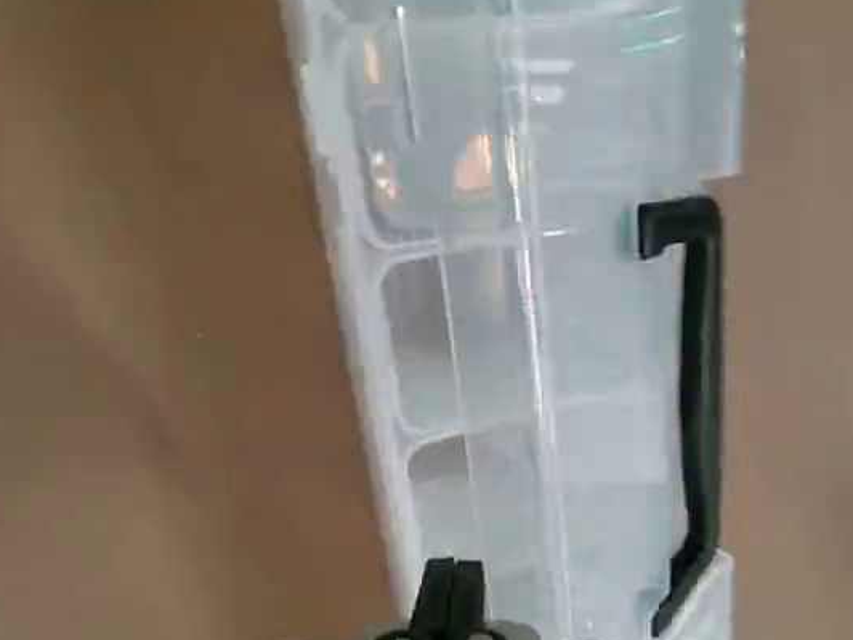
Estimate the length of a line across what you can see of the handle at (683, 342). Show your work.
Actual span ≈ 17.8 cm
Edges: (679, 200), (692, 588)
Apparent span = √((692 - 679)² + (588 - 200)²) = 388 px
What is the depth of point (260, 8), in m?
0.23
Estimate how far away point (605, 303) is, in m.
0.29
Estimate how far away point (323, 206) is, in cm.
25.0
